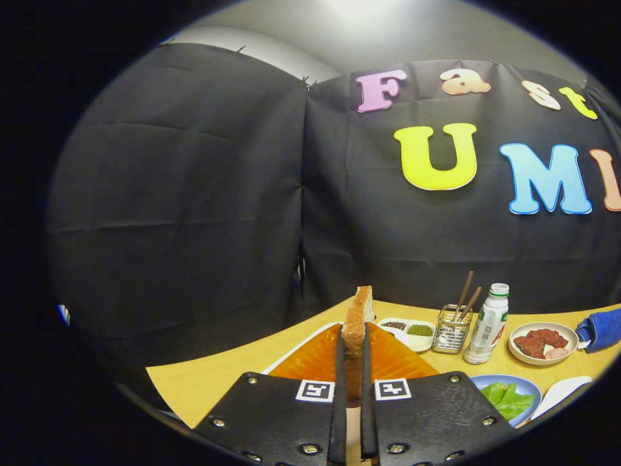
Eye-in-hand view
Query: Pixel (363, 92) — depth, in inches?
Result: Approximately 29.8 inches
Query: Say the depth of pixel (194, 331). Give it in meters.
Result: Approximately 0.582 meters
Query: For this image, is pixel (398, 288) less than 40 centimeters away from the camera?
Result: No
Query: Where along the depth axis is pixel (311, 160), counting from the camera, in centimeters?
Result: Approximately 89.7 centimeters
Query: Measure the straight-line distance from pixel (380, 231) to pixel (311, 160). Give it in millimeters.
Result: Approximately 484 millimeters
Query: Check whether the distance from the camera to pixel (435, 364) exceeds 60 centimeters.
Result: No
